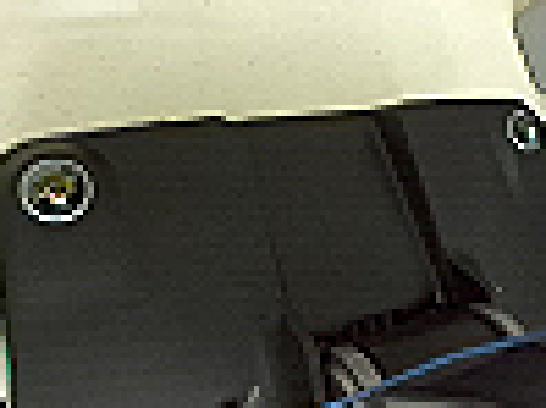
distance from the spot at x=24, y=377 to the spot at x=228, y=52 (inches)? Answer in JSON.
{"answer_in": 22.8}
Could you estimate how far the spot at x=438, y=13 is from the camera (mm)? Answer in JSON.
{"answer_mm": 977}
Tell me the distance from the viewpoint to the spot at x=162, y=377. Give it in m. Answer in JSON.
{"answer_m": 0.428}
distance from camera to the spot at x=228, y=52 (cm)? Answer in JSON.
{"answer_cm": 83.0}
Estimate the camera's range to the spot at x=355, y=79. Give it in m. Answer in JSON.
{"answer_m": 0.894}
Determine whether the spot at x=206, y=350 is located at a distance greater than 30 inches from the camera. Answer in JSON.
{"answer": false}
